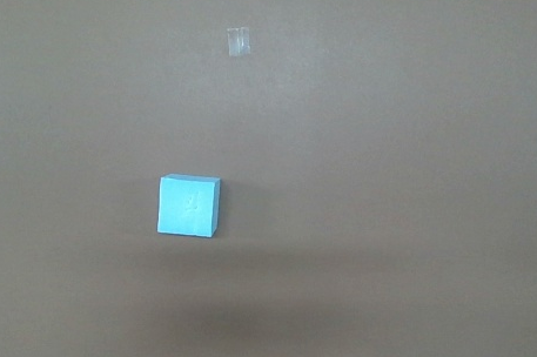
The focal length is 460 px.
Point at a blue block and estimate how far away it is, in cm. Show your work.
Location: (187, 211)
Edge pixels: (160, 203), (217, 207)
Span in pixels = √((217 - 160)² + (207 - 203)²) = 57 px
Physical span ≈ 6.3 cm
Depth = focal length × physical span / span in pixels = 460 × 6.3 / 57 = 50.8 cm
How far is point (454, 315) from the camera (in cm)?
56.5
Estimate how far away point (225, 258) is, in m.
0.563
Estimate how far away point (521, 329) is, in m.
0.565
